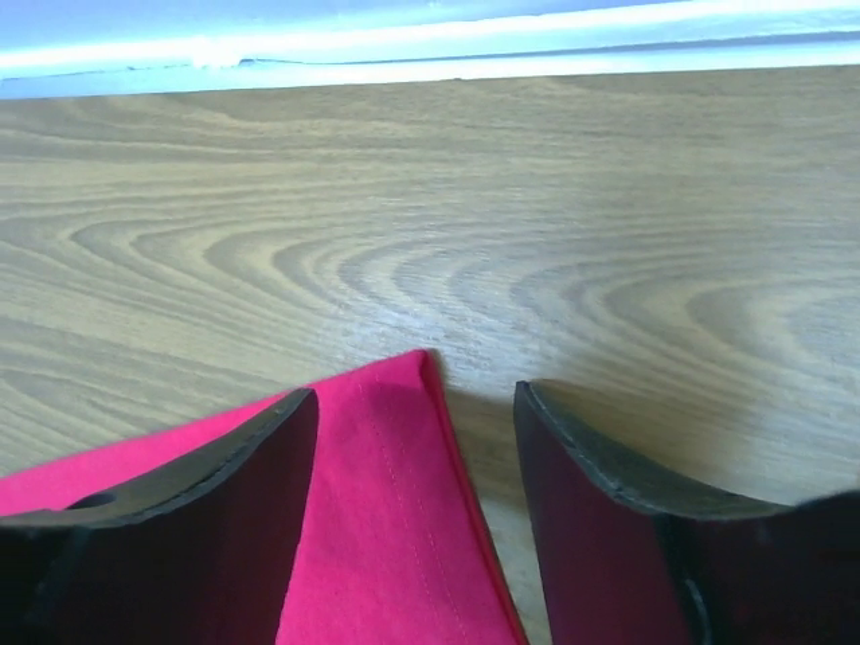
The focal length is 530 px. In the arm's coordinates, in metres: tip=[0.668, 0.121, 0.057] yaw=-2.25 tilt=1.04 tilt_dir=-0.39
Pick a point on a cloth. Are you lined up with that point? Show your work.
Cloth: pixel (395, 556)
Spot straight below the gripper: (439, 393)
Offset right in the picture ≈ -0.018 m
Offset up in the picture ≈ -0.051 m
Picture right, in the arm's axes = (cos(yaw), sin(yaw)) = (cos(-2.25), sin(-2.25)) = (-0.628, -0.778)
Picture up, in the arm's axes = (-sin(yaw), cos(yaw)) = (0.778, -0.628)
Move = offset right × picture right + offset up × picture up = -0.018 × (-0.628, -0.778) + (-0.051) × (0.778, -0.628) = (-0.028, 0.046) m
Target = tip + move = (0.668, 0.121) + (-0.028, 0.046) = (0.640, 0.167) m
Distance to move = √((-0.028)² + 0.046²) = 0.054 m
Lined up (within 0.02 m)? 0.054 ≥ 0.02, so no
